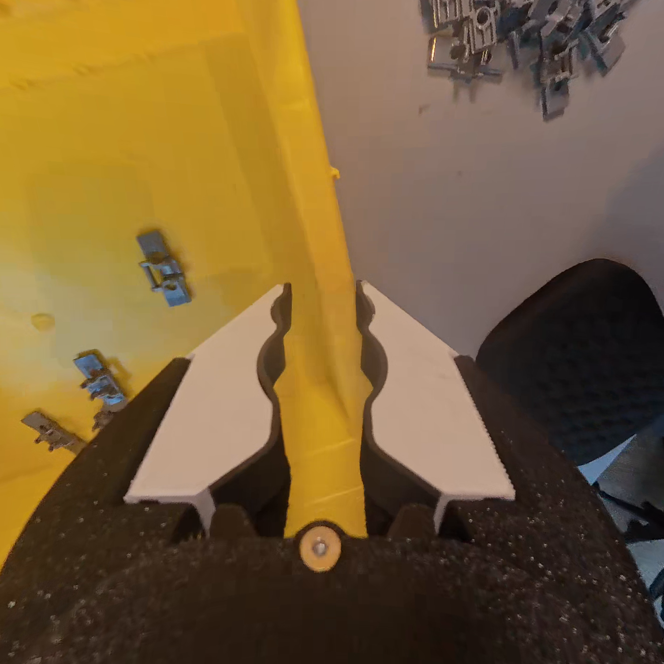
Q: Checking: how far is the yellow bin at (91,129) from my camera right now in centimeters?
A: 14.5
Q: What's the camera's distance to the spot at (365,505) in centimeters?
A: 16.5
Q: Under 10 centimetres from the camera, the spot at (403,437)?
A: Yes
Q: Nearer to camera: the spot at (507,136), or the spot at (198,121)?
A: spot at (198,121)
Q: Is distance camera to the spot at (331,123) smaller than 40 centimetres?
A: Yes
